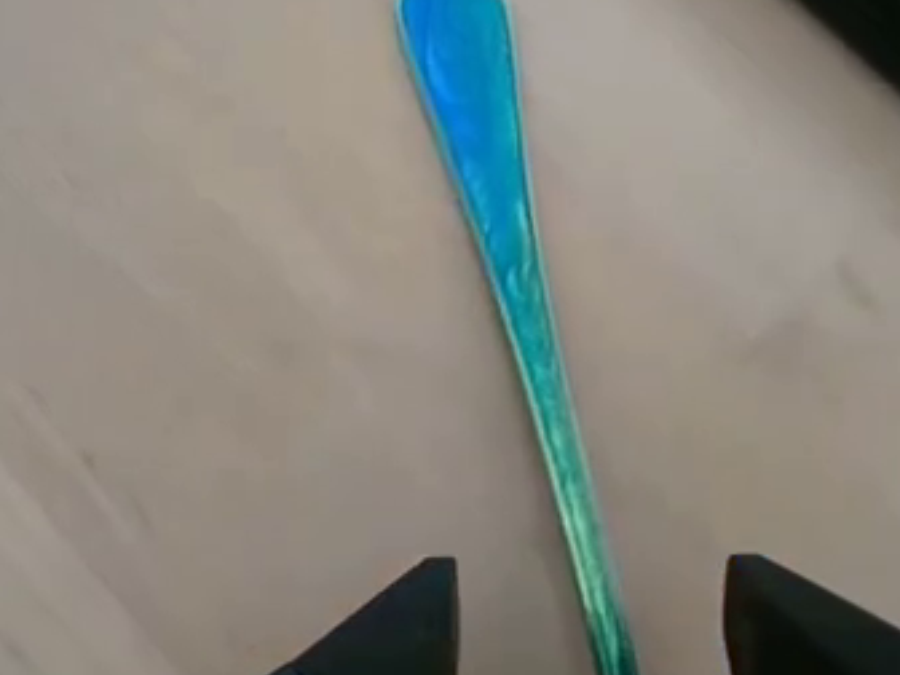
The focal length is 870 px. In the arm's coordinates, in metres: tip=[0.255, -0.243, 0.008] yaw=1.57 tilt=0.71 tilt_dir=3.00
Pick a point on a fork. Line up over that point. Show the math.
Fork: pixel (542, 381)
Going straight down, the gripper lands at: (581, 592)
Error right in the image ≈ -0.005 m
Error up in the image ≈ 0.029 m
Image right, in the arm's axes = (cos(yaw), sin(yaw)) = (cos(1.57), sin(1.57)) = (0.001, 1.000)
Image up, in the arm's axes = (-sin(yaw), cos(yaw)) = (-1.000, 0.001)
Move = error right × image right + error up × image up = -0.005 × (0.001, 1.000) + 0.029 × (-1.000, 0.001) = (-0.029, -0.005) m
New position = tip + move = (0.255, -0.243) + (-0.029, -0.005) = (0.226, -0.248) m
Length of the move = √((-0.029)² + (-0.005)²) = 0.029 m
Lined up already (within 0.02 m)? 0.029 ≥ 0.02, so no
